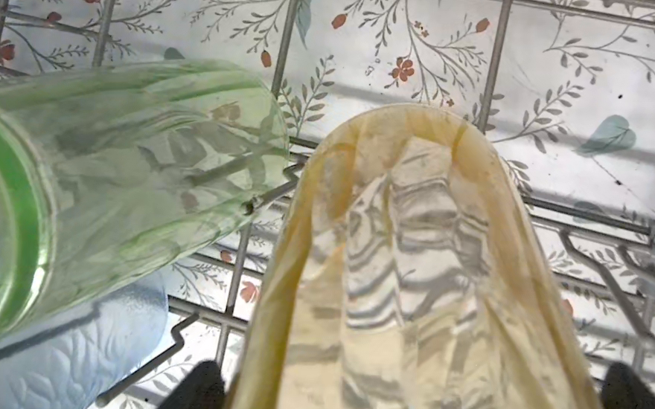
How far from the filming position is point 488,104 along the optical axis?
259 millimetres

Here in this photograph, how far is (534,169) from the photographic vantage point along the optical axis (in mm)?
258

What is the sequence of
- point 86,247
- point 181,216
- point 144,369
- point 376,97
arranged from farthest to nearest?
point 144,369
point 376,97
point 181,216
point 86,247

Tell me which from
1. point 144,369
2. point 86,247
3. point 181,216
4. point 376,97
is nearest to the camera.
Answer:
point 86,247

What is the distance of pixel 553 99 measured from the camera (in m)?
0.250

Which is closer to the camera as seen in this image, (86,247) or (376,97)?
(86,247)

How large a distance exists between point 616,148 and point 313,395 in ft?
0.763

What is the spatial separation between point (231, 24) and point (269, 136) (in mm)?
108

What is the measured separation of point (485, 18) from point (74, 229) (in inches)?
8.39

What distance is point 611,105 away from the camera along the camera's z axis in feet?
0.788

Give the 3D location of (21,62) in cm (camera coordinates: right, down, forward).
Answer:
(-20.0, -9.3, 36.4)

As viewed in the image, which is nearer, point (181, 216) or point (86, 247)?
point (86, 247)

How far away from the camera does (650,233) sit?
239mm

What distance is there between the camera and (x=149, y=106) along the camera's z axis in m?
0.176

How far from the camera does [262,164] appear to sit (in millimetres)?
231

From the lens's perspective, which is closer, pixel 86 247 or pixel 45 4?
pixel 86 247

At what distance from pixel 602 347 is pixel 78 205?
0.804ft

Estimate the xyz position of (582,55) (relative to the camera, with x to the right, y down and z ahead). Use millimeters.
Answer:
(137, -74, 242)

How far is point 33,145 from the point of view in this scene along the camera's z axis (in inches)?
5.39

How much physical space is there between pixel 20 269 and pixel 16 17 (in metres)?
0.289

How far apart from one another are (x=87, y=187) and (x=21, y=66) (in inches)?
10.73

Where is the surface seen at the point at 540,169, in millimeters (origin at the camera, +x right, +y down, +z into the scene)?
(115, -18, 257)

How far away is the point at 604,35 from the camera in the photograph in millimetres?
237
